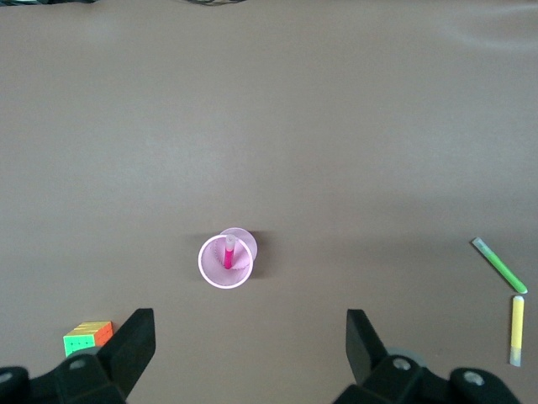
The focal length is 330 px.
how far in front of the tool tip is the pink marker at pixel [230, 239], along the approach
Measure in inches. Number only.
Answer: 14.9
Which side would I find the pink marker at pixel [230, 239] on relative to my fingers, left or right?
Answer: left
